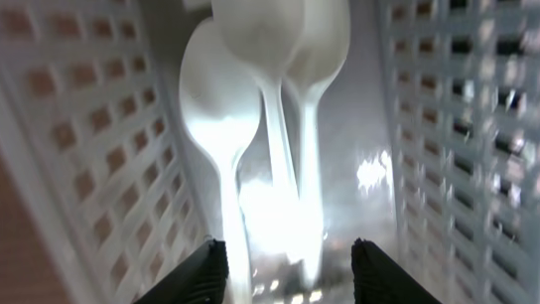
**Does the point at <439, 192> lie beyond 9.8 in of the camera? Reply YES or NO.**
NO

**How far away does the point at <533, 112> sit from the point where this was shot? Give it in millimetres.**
Depth: 78 mm.

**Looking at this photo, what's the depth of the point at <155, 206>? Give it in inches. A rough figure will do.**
The camera is 5 in from the point at <155, 206>.

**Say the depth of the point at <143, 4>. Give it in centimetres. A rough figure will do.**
About 14 cm.

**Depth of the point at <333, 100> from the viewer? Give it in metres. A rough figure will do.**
The point at <333, 100> sits about 0.16 m away.

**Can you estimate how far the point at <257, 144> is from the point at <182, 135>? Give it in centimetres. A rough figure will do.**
Roughly 4 cm in a straight line.

